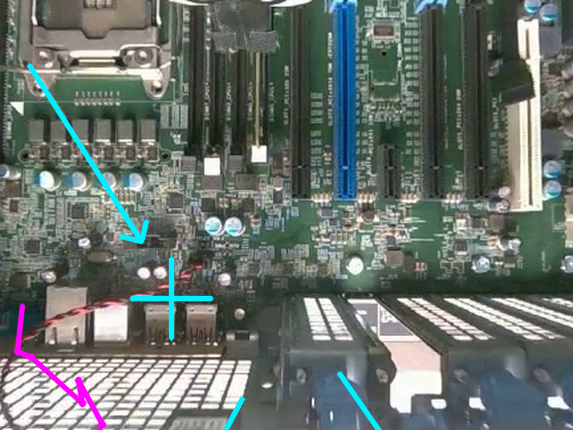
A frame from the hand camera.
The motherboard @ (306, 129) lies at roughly 24.1cm from the camera.
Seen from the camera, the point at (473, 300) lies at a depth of 22.7cm.
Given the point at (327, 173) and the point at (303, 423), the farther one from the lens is the point at (327, 173).
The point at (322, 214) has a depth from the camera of 24.6cm.
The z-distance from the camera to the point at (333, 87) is 24.7cm.
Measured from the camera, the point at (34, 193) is 24.6cm away.
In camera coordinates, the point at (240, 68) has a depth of 24.5cm.
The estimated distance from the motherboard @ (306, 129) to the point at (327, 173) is 2.3cm.
